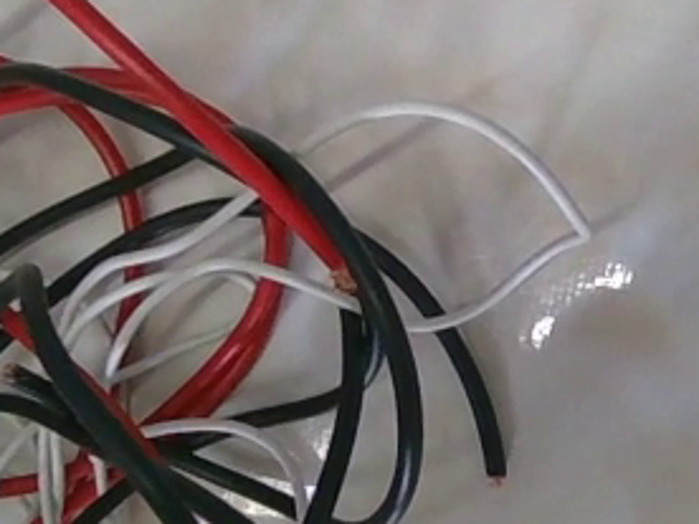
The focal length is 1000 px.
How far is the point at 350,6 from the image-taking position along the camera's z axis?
16.2 cm

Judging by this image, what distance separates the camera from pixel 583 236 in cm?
15.1

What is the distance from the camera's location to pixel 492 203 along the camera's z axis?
0.156m

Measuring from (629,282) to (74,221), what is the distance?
9.6cm

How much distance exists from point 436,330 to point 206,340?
41mm

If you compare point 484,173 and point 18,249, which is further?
point 18,249

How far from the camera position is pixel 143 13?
0.174m

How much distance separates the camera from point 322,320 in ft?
0.542

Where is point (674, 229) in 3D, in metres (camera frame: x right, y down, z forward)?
(0.049, -0.005, 0.147)

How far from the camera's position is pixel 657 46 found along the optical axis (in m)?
0.147

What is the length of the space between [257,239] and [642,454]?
71 millimetres

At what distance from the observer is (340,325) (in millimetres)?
152

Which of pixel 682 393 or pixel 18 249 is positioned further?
pixel 18 249

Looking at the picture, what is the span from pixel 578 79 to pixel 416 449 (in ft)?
0.200

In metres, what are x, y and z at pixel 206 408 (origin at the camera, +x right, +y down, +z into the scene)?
(-0.024, 0.025, 0.170)

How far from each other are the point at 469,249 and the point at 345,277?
27 mm

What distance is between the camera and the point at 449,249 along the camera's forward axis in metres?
0.158

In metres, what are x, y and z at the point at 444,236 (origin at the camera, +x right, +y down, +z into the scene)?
(0.015, -0.004, 0.158)

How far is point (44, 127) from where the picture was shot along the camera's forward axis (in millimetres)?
181
